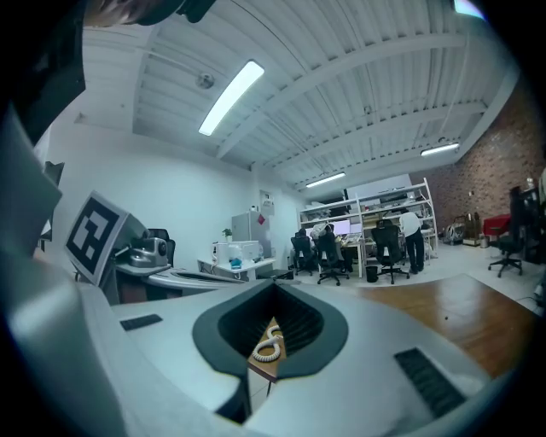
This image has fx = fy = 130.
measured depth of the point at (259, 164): 306 centimetres.
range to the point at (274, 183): 334 centimetres.
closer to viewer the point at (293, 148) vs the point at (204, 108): The point at (204, 108).
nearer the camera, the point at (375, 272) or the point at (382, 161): The point at (375, 272).
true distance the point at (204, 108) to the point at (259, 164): 180 centimetres.
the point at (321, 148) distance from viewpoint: 249 centimetres.
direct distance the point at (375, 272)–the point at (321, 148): 267 centimetres.
